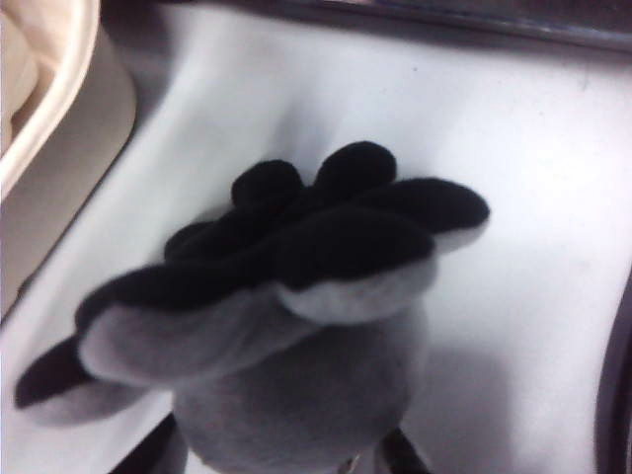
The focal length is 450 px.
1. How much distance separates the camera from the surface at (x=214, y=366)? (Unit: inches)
It's roughly 2.4 inches from the lens.
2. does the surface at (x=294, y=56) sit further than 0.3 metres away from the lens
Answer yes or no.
No.
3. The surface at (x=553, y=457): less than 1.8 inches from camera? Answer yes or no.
No.
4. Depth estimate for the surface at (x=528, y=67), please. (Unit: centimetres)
Approximately 12.9 centimetres.
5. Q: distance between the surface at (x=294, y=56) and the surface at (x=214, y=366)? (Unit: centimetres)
The distance is about 10.9 centimetres.
